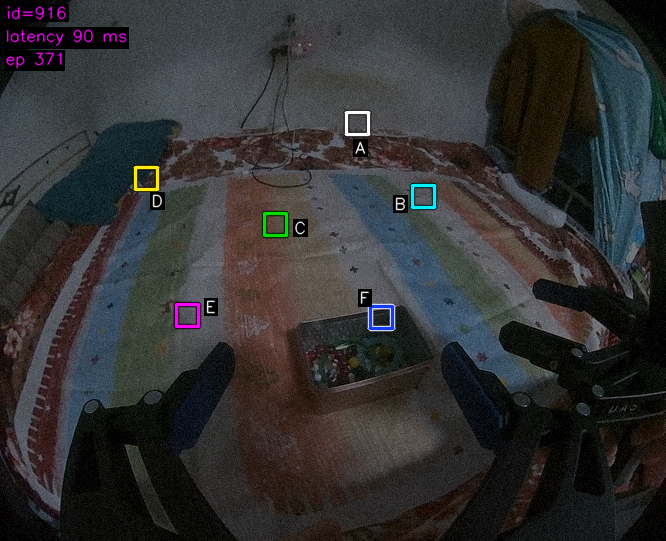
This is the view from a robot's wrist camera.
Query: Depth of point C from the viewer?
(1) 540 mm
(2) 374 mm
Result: (1) 540 mm
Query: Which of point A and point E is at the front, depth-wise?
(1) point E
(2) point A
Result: (1) point E
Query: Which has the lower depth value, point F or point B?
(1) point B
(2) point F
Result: (2) point F
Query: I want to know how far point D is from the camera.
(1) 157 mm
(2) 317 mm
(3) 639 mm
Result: (3) 639 mm
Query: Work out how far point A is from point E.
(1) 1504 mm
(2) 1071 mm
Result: (2) 1071 mm
